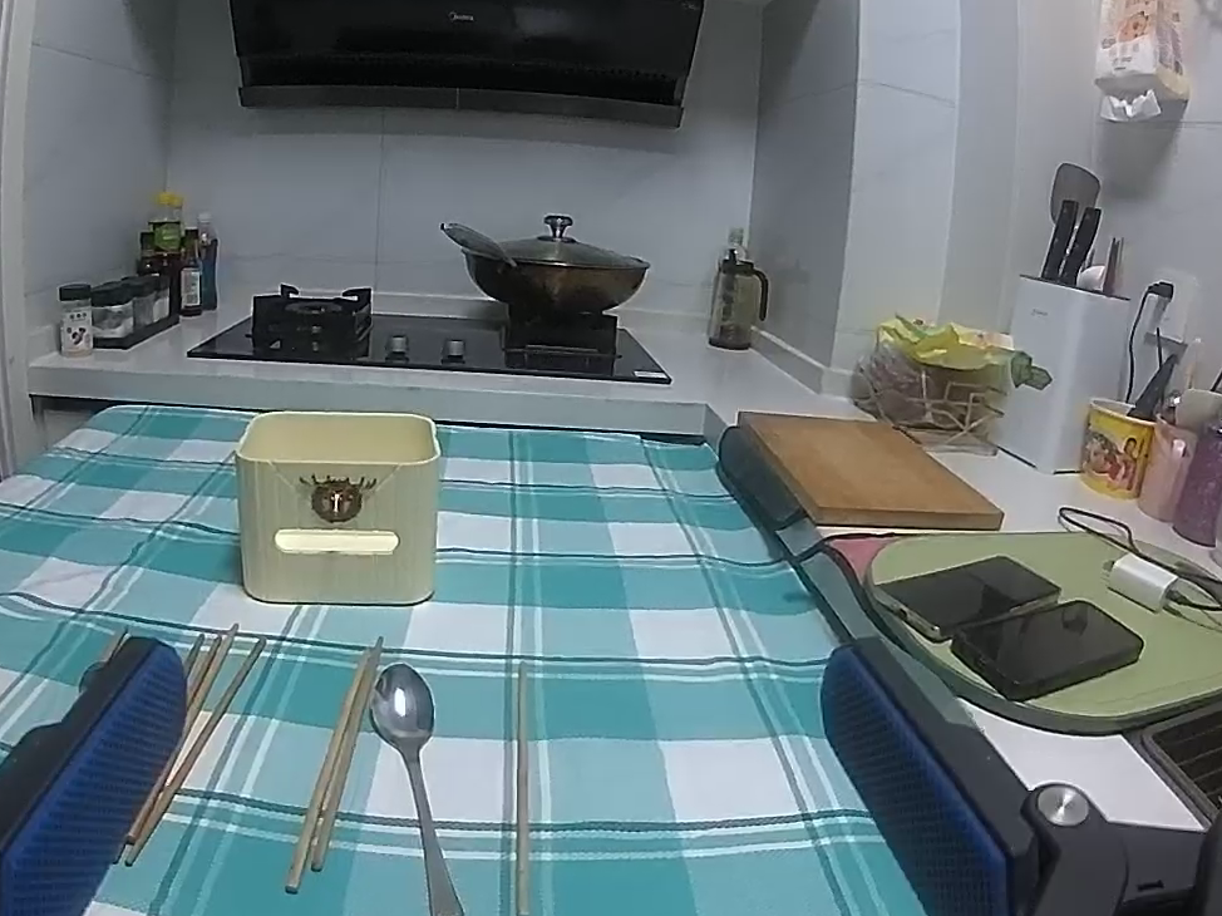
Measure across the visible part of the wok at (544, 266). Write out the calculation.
Physical size ~ 29.8 cm
Edges: (468, 268), (646, 264)
Apparent size = sqrt((646 - 468)**2 + (268 - 264)**2) = 178 px
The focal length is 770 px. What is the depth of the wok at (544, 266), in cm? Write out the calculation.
Distance = focal length * physical size / apparent size = 770 * 29.8 / 178 = 128.9 cm
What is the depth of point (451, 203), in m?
1.57
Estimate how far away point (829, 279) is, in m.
1.16
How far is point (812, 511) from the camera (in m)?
0.67
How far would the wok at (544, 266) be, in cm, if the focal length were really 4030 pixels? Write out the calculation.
Distance = focal length * physical size / apparent size = 4030 * 29.8 / 178 = 674.7 cm
